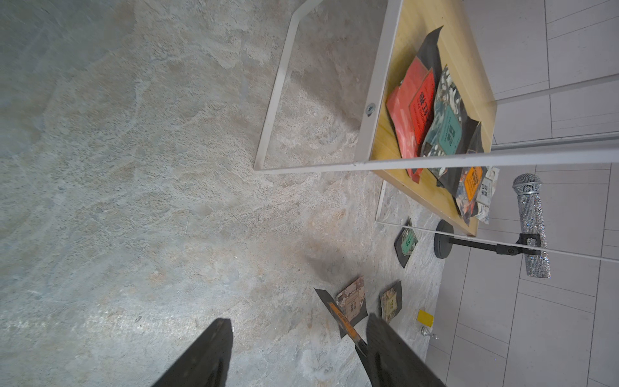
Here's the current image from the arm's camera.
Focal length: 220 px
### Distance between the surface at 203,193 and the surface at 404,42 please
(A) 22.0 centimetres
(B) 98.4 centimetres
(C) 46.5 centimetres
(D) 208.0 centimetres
A

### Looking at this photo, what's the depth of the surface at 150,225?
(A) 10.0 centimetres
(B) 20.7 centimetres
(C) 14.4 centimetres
B

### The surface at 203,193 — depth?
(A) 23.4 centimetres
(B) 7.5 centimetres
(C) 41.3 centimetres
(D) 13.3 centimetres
A

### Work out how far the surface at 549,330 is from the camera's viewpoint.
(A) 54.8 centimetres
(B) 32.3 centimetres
A

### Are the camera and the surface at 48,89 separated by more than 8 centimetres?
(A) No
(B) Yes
B

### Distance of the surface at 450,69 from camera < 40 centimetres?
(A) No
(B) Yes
B

